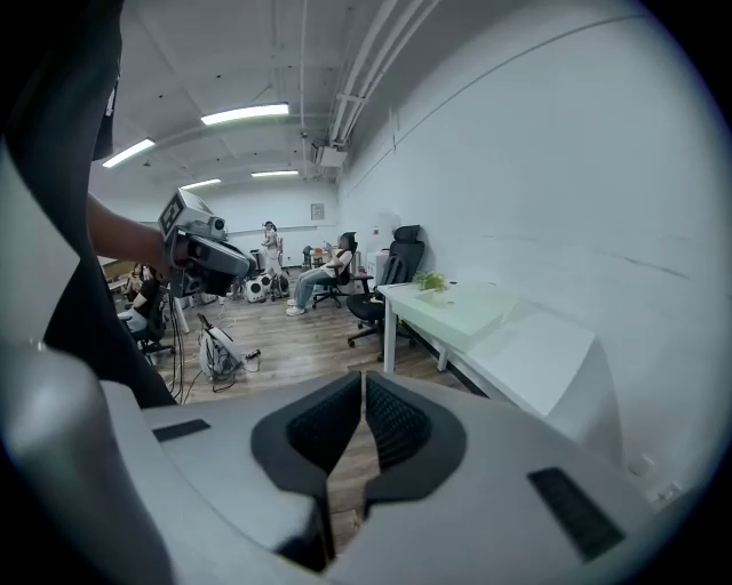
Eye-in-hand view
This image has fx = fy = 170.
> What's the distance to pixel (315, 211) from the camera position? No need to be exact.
5.2m
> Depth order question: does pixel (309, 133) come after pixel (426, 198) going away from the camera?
yes
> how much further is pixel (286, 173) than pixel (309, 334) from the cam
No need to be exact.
2.0m
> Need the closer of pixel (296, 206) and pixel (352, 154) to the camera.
pixel (352, 154)
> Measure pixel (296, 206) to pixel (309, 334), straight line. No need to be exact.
4.7m
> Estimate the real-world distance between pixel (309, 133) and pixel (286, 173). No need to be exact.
1.6m
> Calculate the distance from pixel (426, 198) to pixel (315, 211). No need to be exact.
4.7m
